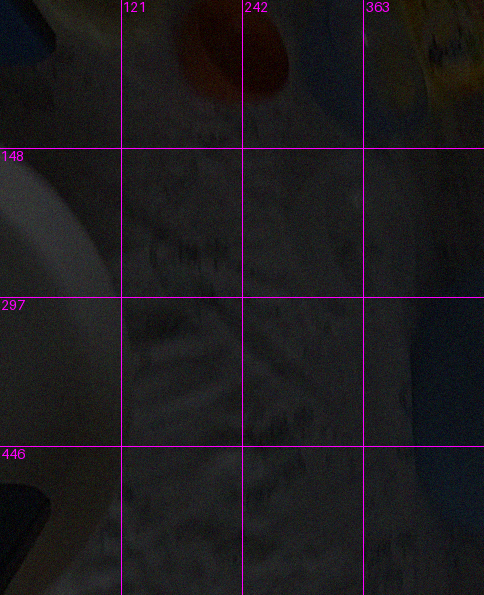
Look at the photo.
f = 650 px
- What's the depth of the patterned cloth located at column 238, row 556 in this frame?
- 30.9 centimetres
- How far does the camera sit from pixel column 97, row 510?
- 23.6 centimetres
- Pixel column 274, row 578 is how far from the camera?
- 32.5 centimetres
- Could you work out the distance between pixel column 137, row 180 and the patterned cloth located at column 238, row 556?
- 19.1 centimetres
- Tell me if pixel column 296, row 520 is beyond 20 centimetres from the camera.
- yes
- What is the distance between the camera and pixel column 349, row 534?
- 37.3 centimetres
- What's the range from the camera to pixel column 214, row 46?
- 34.8 centimetres
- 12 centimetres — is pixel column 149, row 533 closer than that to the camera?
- no
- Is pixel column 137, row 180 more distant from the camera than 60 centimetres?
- no
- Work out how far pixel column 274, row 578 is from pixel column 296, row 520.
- 3.4 centimetres
